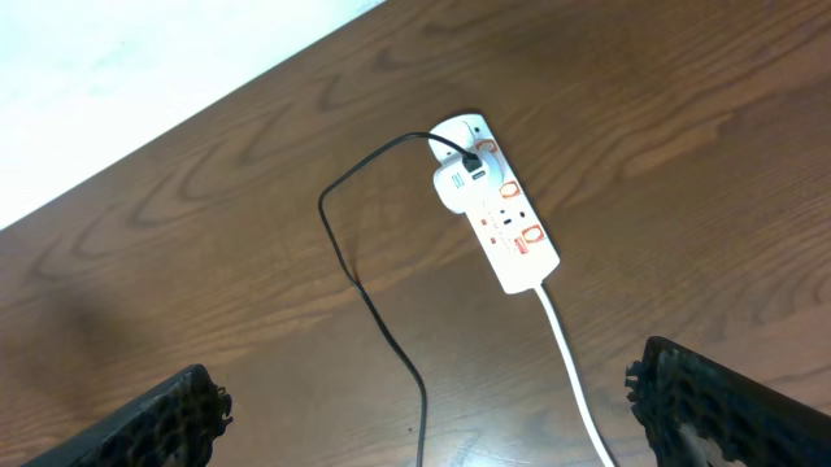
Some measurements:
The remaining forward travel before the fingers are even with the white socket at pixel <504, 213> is 13.6 inches.
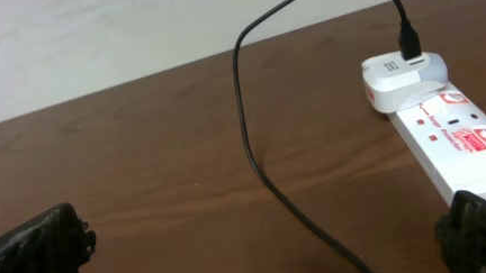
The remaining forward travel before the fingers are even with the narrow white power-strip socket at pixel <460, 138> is 6.7 inches.
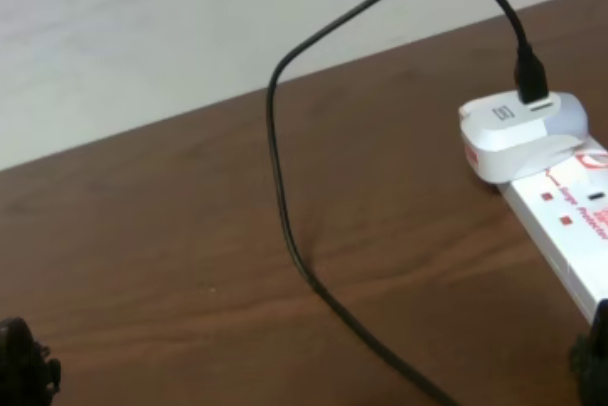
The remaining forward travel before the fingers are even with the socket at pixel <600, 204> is 7.2 inches.
